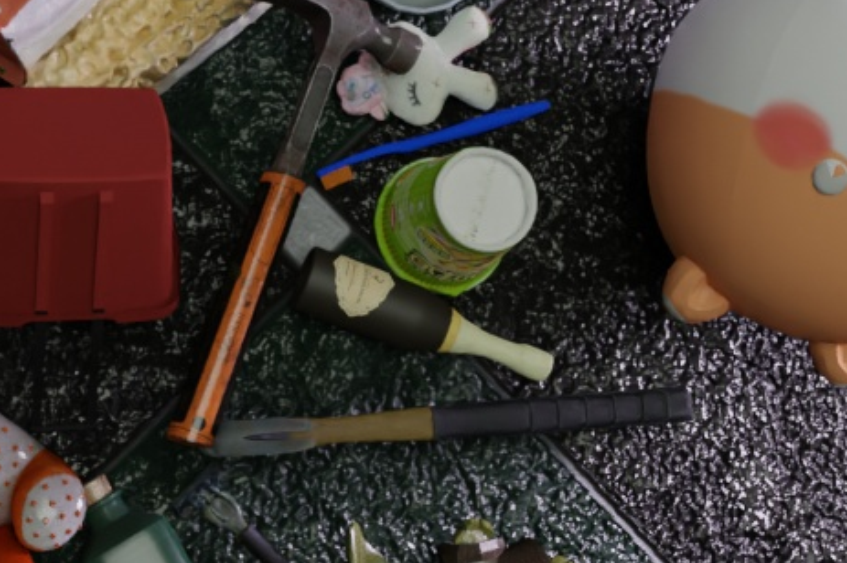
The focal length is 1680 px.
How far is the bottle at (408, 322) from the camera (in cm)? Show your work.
Edges: (300, 274), (553, 369)
Actual size parallel to the image plane ~ 18.4 cm
Apparent size = sqrt((553 - 300)**2 + (369 - 274)**2) = 270 px
Depth = focal length * actual size / apparent size = 1680 * 18.4 / 270 = 114.5 cm
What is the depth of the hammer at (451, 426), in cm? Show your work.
Edges: (212, 442), (690, 405)
Actual size parallel to the image plane ~ 31.7 cm
Apparent size = sqrt((690 - 212)**2 + (442 - 405)**2) = 479 px
Depth = focal length * actual size / apparent size = 1680 * 31.7 / 479 = 111.2 cm
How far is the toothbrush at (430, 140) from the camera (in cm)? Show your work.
Edges: (320, 180), (548, 100)
Actual size parallel to the image plane ~ 17.2 cm
Apparent size = sqrt((548 - 320)**2 + (180 - 100)**2) = 242 px
Depth = focal length * actual size / apparent size = 1680 * 17.2 / 242 = 119.4 cm
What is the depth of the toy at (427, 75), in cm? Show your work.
Edges: (341, 107), (489, 76)
Actual size parallel to the image plane ~ 10.7 cm
Apparent size = sqrt((489 - 341)**2 + (107 - 76)**2) = 151 px
Depth = focal length * actual size / apparent size = 1680 * 10.7 / 151 = 119.0 cm
